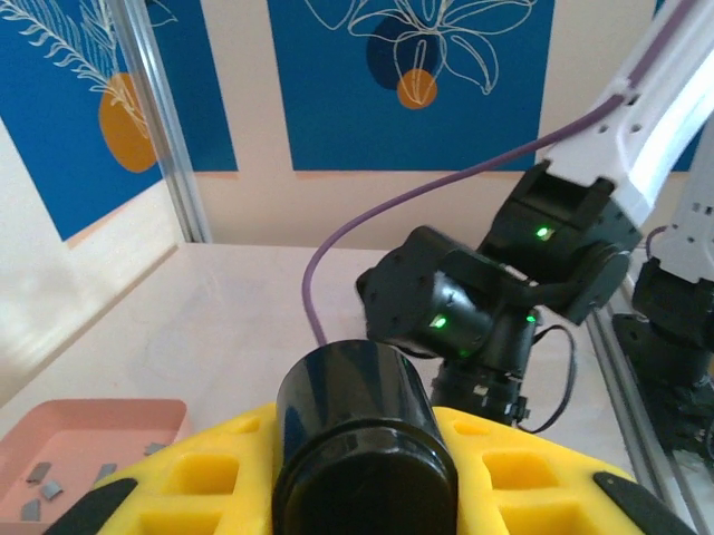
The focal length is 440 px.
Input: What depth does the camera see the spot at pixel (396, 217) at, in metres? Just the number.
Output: 0.812
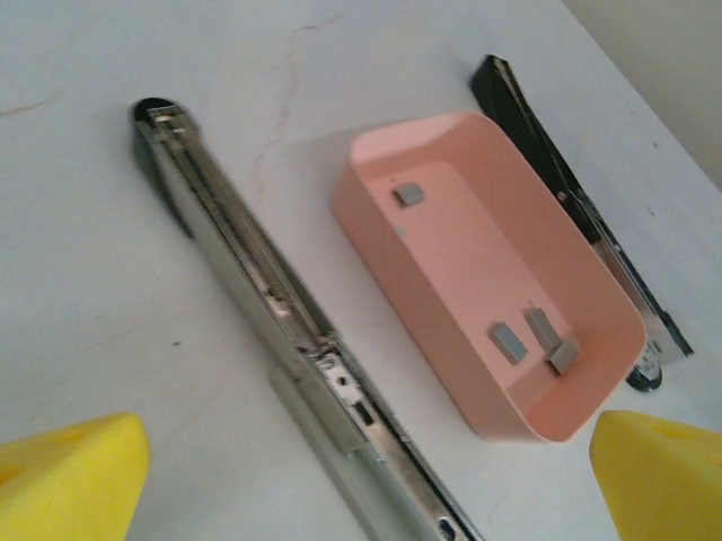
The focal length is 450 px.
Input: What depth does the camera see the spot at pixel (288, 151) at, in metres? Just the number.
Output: 0.263
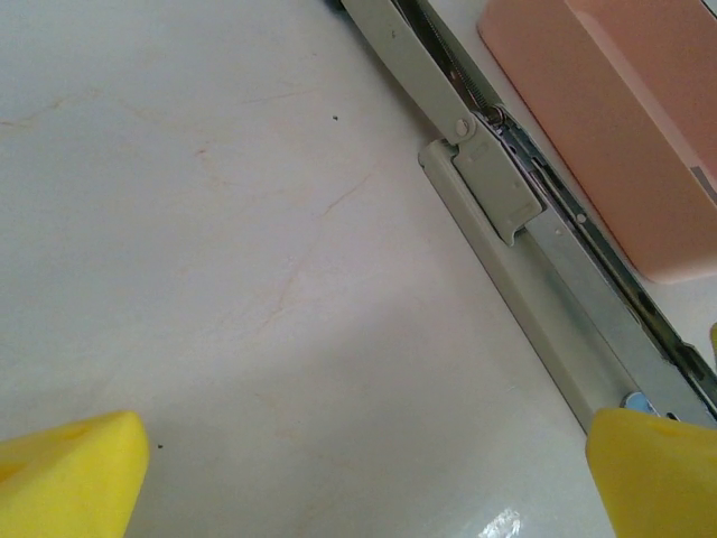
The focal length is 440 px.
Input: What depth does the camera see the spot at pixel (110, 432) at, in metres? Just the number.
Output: 0.082
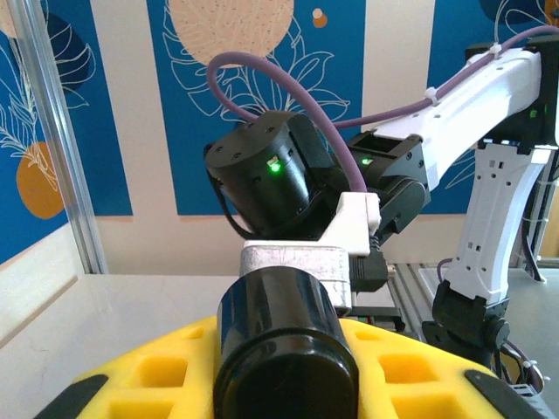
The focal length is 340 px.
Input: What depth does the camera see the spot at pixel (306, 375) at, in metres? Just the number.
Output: 0.060
